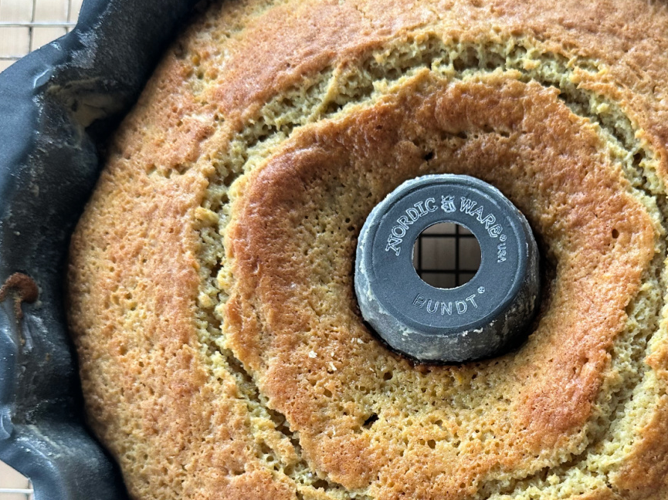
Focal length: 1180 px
Is the center tube of bundt pan small enough across to fit a 80 mm opening? Answer: Yep
